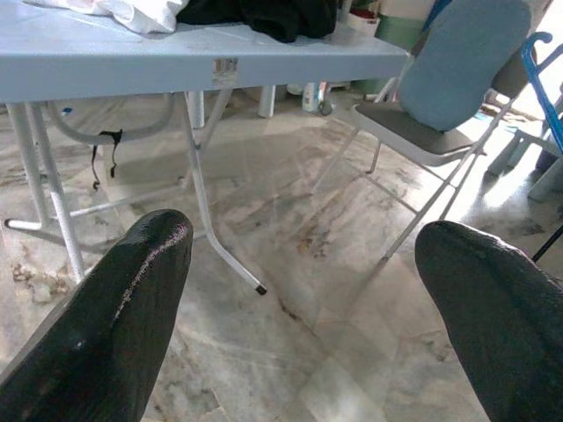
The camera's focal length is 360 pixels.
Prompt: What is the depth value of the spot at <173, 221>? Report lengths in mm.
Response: 92 millimetres

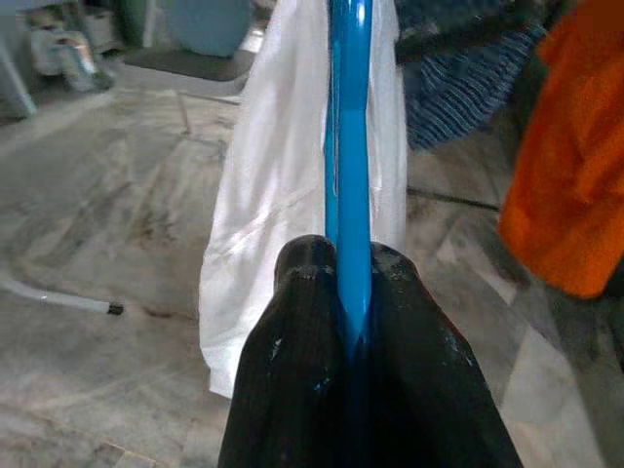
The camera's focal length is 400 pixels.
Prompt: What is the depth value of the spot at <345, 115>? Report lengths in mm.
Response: 90 millimetres

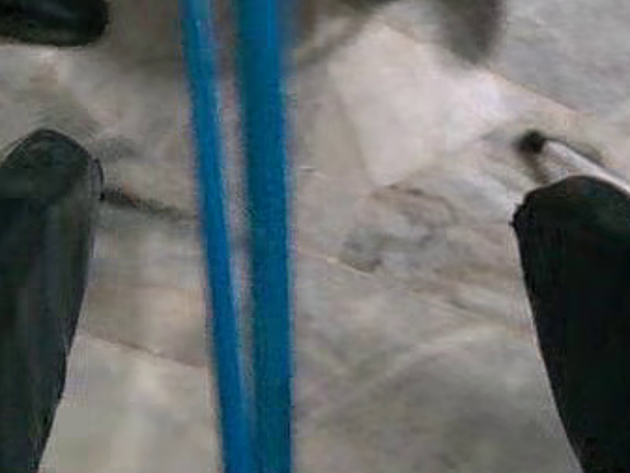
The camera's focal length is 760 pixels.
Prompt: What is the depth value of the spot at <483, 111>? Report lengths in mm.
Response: 938 millimetres

